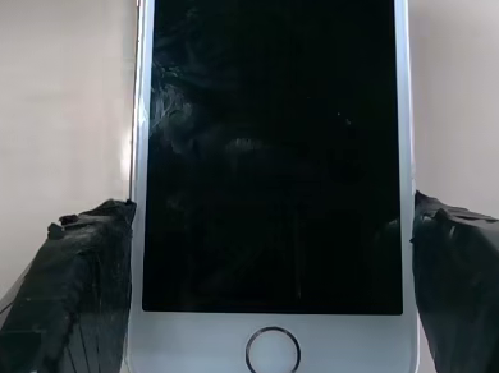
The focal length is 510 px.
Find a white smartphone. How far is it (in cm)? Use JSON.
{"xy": [271, 170], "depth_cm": 10.0}
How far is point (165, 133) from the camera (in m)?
0.102
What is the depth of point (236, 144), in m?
0.101
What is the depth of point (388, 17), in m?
0.105
